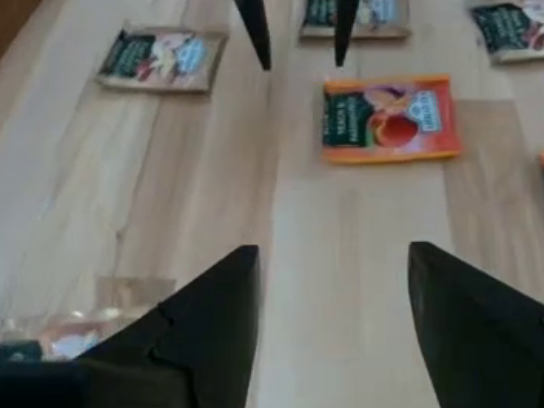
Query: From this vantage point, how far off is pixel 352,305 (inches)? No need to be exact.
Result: I'd say 9 inches.
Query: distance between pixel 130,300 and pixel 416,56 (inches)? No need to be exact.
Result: They're about 9 inches apart.
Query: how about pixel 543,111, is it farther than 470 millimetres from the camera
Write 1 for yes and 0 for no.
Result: 0
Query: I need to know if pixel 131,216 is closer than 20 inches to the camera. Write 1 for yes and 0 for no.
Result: 1
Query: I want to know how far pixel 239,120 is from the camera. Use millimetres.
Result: Roughly 293 millimetres from the viewpoint.
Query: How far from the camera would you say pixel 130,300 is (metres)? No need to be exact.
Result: Maybe 0.24 metres.
